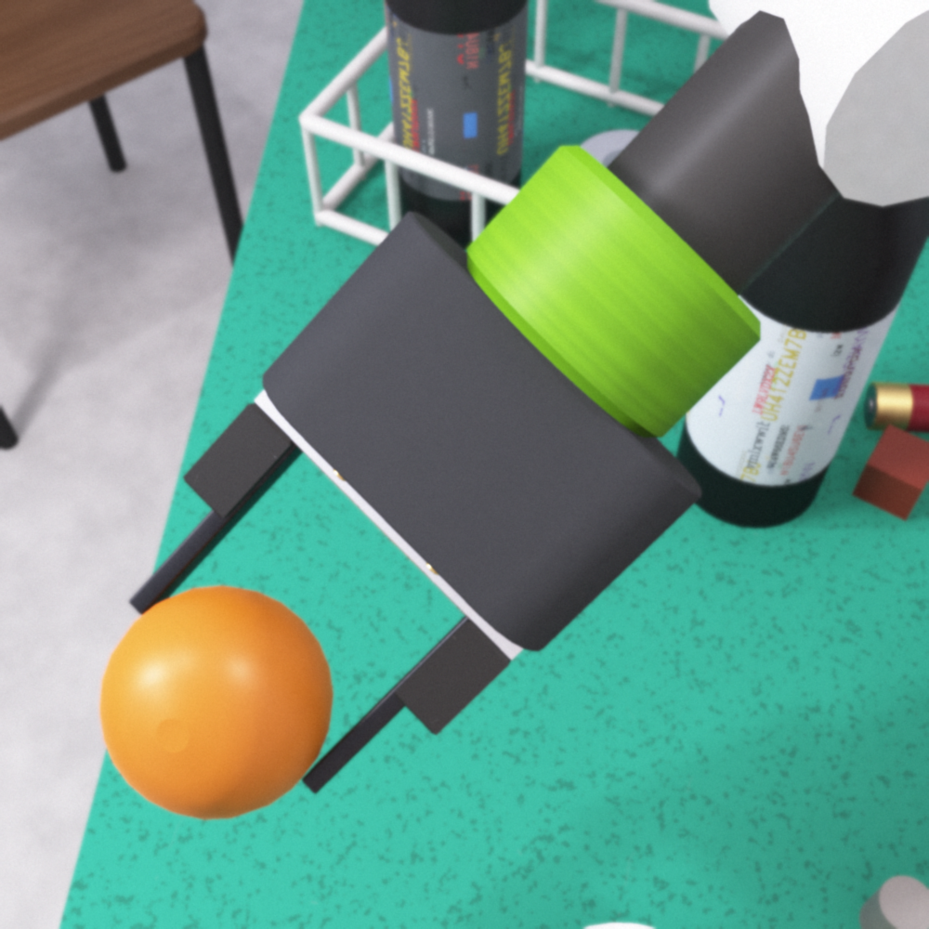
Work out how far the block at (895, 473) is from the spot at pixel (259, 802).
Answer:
Straight line: 39.0 centimetres.
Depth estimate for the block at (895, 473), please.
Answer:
58.4 centimetres, roughly.
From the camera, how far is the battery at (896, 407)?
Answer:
It's 61.6 centimetres away.
